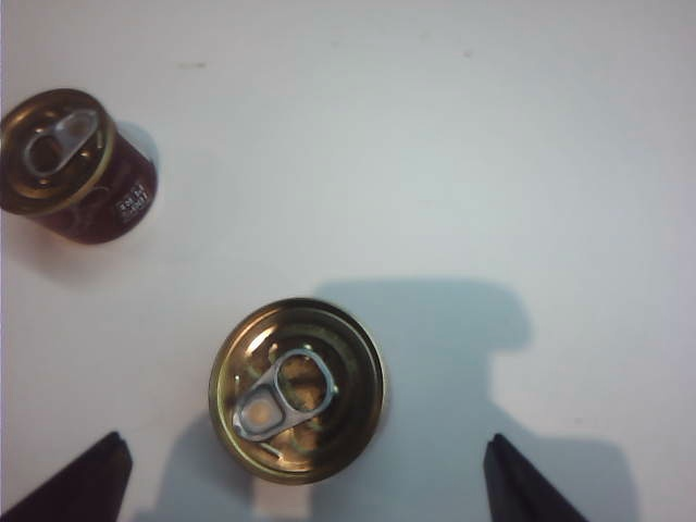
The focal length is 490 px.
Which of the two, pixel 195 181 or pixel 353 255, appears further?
pixel 195 181

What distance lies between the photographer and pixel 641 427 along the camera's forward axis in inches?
6.43

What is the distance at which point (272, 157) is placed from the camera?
0.703 feet

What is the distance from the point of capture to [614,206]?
0.613ft

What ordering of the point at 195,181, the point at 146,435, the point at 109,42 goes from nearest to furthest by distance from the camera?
the point at 146,435 → the point at 195,181 → the point at 109,42

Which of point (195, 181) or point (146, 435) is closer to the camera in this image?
point (146, 435)

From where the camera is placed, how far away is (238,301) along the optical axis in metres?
0.196

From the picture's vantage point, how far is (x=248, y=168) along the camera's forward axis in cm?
21.4

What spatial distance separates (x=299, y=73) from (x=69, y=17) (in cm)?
13.5

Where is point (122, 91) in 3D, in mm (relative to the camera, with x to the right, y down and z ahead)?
(-111, -80, 237)

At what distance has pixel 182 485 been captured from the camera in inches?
7.02

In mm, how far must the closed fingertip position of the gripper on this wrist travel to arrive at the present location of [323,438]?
49

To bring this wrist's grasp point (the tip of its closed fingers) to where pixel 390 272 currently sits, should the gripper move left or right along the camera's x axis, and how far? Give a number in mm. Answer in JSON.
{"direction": "right", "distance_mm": 23}

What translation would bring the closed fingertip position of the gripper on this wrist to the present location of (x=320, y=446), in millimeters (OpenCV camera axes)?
(-1, 16, 46)

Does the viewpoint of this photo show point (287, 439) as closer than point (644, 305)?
Yes

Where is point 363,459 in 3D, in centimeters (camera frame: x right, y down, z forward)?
(0.3, 6.9, 17.2)

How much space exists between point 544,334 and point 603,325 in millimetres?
20

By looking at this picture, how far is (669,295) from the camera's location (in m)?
0.175

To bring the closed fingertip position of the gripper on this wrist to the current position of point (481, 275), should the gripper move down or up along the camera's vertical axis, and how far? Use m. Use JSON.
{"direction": "up", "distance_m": 0.031}

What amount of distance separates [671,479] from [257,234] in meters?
0.169

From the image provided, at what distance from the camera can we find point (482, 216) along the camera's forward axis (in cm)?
19.3

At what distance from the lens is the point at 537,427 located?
16.8 cm

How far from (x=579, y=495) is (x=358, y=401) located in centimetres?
8.1

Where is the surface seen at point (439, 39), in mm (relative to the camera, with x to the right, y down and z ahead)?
(38, -98, 221)

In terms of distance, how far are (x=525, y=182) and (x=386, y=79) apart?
7.6cm

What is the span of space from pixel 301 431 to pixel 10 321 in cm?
14.6

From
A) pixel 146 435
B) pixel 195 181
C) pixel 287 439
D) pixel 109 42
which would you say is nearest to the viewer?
pixel 287 439
